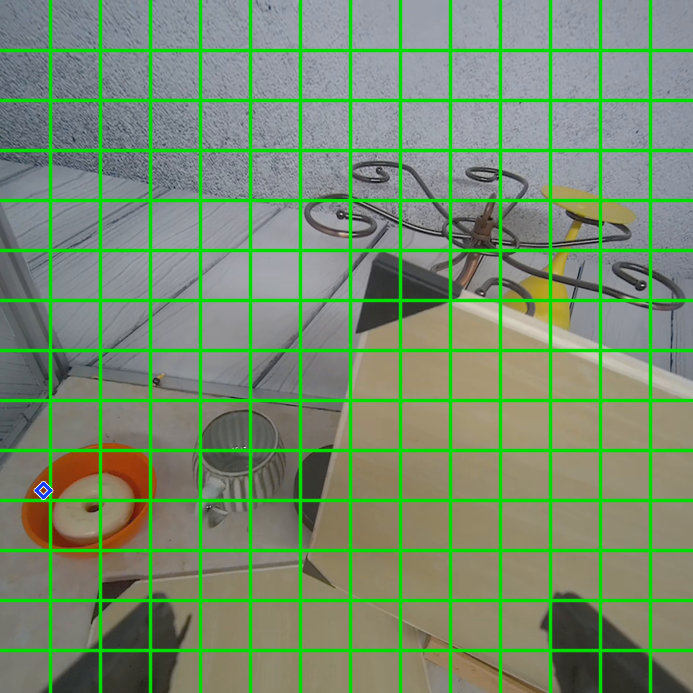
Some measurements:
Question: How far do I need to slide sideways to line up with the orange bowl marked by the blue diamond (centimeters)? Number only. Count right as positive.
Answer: -29.1

